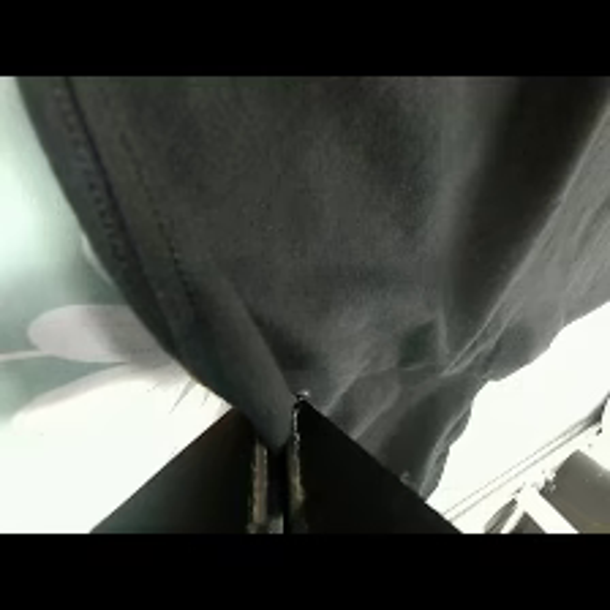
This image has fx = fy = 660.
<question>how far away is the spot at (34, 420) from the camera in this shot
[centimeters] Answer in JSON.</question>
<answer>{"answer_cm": 14.0}</answer>
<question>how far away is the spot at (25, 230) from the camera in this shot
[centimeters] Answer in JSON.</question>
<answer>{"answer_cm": 11.4}</answer>
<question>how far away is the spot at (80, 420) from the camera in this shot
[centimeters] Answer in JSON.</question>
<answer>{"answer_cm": 14.9}</answer>
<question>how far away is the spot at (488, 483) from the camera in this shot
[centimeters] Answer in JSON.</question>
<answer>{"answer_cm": 50.0}</answer>
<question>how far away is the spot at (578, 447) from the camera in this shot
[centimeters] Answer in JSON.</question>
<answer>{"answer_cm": 63.6}</answer>
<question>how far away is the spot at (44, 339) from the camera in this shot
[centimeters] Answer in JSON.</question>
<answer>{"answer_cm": 13.0}</answer>
